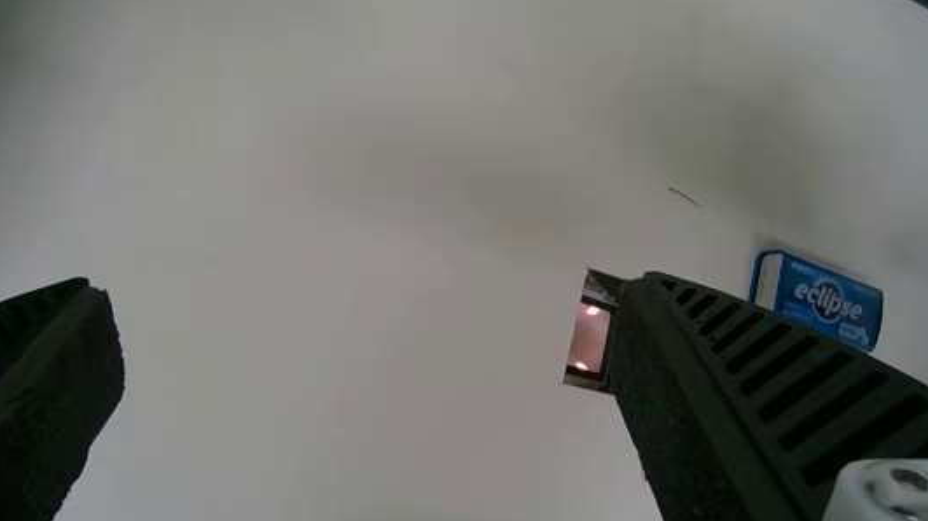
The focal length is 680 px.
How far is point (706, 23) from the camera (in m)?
0.392
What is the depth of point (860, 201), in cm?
41.9
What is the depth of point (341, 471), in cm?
30.0
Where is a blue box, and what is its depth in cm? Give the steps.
Location: (796, 289)
Edge pixels: (754, 272), (880, 323)
Apparent span = √((880 - 754)² + (323 - 272)²) = 136 px
Actual span ≈ 7.9 cm
Distance = focal length · actual span / apparent span = 680 · 7.9 / 136 = 39.5 cm
